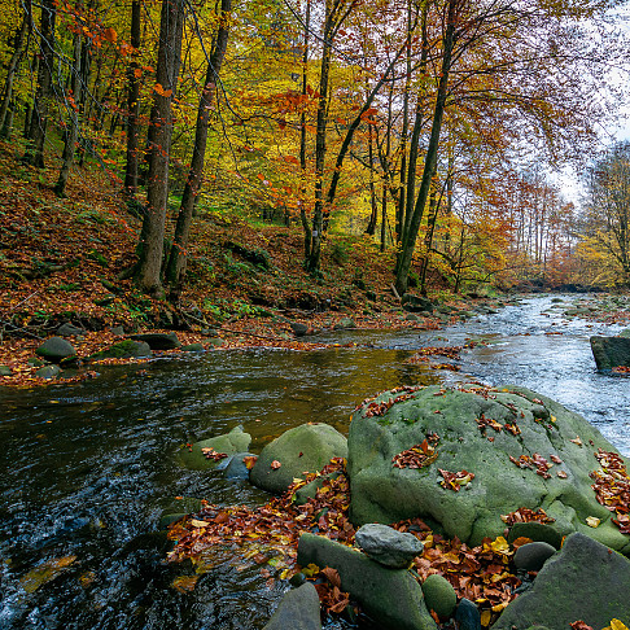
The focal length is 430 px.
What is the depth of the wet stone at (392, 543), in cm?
245.9
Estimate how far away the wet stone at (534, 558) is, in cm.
264.8
